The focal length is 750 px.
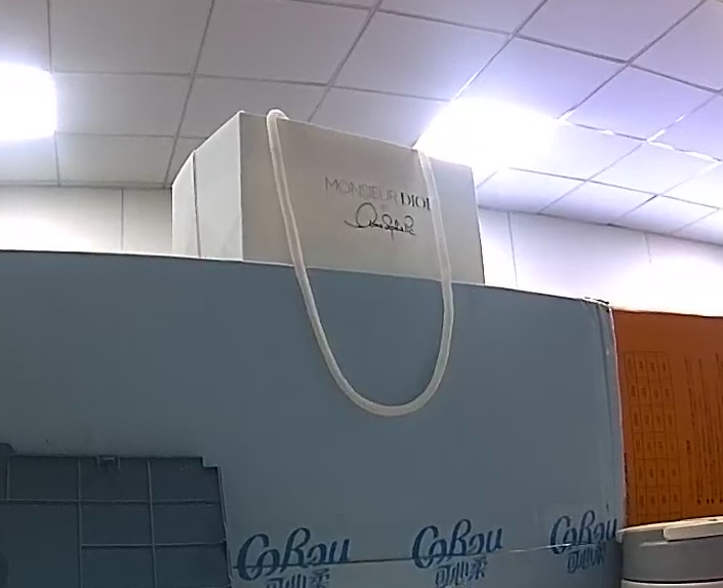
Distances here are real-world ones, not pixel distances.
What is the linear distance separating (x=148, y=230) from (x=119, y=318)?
3997mm

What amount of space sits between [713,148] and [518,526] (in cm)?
427.2

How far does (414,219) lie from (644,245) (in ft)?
16.942

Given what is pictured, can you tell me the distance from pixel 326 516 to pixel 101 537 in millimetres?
107

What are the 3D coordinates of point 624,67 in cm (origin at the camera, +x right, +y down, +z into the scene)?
(123.7, -104.9, 327.8)

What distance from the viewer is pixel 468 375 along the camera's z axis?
0.396 m

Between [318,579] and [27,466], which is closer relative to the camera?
[27,466]

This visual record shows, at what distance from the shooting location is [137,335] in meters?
0.326

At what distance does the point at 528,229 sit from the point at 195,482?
477.7cm

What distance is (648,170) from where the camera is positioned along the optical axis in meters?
4.363

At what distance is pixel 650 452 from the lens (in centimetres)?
48.4

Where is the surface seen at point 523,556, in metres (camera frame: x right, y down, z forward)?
(0.090, 0.133, 0.382)

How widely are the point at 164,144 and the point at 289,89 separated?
2.628 ft

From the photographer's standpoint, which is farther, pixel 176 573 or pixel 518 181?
pixel 518 181

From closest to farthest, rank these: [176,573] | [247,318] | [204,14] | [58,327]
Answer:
[176,573] → [58,327] → [247,318] → [204,14]

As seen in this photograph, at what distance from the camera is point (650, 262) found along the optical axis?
5.166 m

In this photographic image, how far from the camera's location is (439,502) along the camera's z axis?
368 mm

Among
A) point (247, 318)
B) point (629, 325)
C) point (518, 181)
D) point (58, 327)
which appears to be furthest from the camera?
point (518, 181)

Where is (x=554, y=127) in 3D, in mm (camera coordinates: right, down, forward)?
(1027, -873, 3863)

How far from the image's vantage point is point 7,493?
27.3 centimetres

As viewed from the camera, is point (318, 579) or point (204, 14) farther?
point (204, 14)

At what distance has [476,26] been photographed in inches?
117.77

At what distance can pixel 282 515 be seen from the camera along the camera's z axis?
0.331 meters
